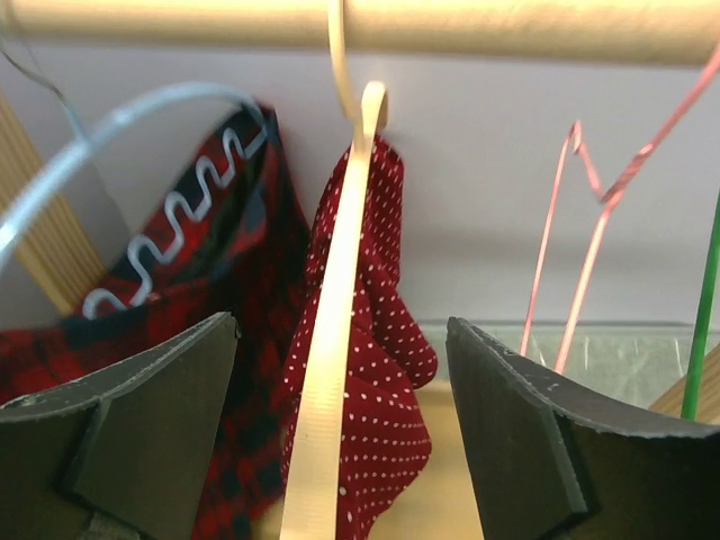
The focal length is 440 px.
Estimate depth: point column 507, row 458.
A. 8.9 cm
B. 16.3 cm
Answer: A
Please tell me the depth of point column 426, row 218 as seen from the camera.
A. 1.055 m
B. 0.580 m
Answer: B
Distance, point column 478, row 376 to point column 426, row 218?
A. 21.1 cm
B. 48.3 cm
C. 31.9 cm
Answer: B
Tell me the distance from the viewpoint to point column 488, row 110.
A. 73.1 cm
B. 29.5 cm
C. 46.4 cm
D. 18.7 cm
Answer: C
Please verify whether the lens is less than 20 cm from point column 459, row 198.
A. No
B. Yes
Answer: A
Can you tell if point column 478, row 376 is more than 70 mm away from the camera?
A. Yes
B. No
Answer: A
